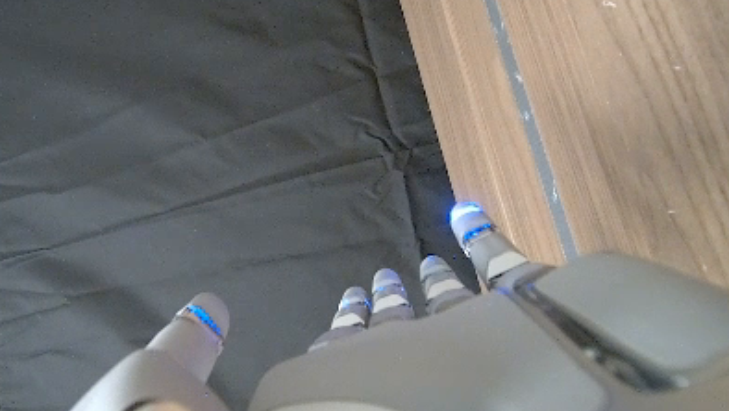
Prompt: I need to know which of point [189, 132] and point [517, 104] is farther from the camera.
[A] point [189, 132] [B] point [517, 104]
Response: A

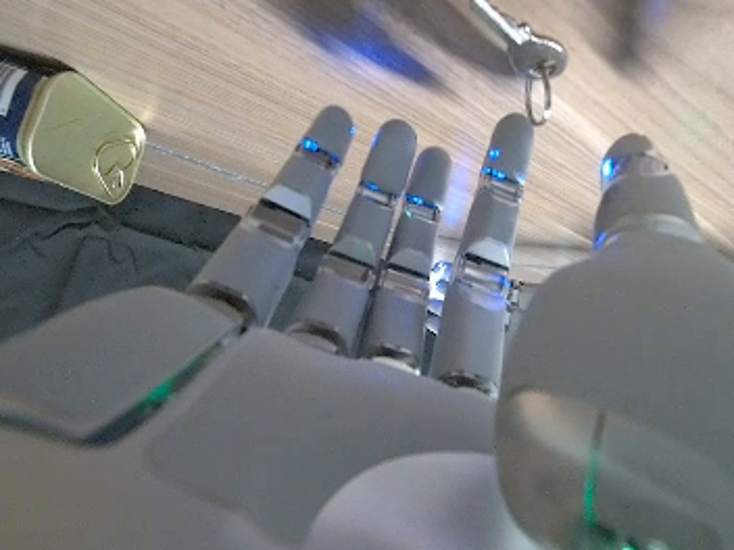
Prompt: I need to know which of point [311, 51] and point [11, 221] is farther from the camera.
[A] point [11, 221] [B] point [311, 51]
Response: A

